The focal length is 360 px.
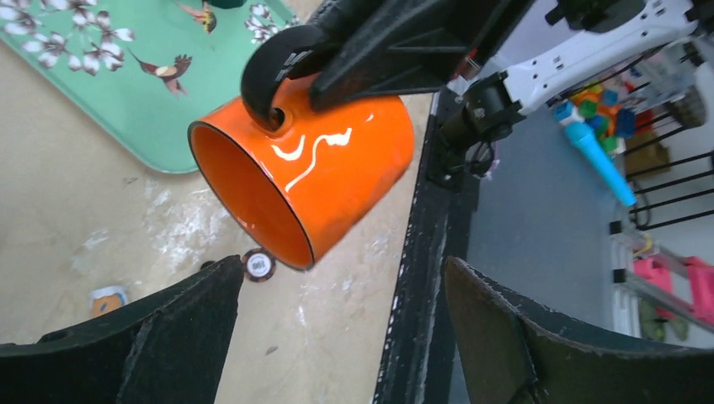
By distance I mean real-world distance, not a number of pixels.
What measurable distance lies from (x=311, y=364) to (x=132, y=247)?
0.758ft

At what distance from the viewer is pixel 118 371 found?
0.229ft

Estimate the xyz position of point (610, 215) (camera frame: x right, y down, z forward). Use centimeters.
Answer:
(56.6, 2.5, 82.0)

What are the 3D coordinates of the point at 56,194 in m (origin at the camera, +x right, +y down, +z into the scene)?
(-0.296, -0.011, 0.346)

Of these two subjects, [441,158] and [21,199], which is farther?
[441,158]

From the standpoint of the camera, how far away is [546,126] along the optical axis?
2.610ft

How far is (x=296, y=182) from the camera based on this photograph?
137 mm

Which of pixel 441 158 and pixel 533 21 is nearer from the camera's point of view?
pixel 441 158

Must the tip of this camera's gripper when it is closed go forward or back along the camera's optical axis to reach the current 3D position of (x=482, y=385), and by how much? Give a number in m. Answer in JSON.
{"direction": "back", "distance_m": 0.045}

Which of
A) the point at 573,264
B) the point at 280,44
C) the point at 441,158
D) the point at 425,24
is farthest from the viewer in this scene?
the point at 573,264

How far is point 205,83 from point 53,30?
0.153m

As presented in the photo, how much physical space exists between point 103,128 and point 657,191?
9.016 ft

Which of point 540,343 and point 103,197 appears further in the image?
point 103,197

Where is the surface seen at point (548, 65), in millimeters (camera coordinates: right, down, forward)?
(246, -185, 476)

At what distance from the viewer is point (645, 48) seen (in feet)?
1.343

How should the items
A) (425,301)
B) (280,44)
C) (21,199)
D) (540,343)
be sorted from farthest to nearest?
(425,301) → (21,199) → (280,44) → (540,343)

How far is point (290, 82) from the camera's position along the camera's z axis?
14.3 cm

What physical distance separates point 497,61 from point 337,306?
2.075 feet

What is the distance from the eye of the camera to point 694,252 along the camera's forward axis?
6.574 feet

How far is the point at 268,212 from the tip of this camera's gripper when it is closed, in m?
0.061

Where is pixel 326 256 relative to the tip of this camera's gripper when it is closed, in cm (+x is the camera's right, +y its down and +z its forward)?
(-3.9, 4.1, 31.6)

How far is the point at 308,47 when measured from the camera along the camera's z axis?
129 millimetres

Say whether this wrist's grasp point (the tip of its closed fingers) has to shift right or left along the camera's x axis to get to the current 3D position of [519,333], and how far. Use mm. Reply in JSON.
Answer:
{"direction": "right", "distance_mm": 43}

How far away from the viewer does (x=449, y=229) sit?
571mm

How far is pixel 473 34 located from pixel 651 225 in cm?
266.1

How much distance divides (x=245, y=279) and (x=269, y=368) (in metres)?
0.101

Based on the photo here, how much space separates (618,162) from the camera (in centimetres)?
86.8
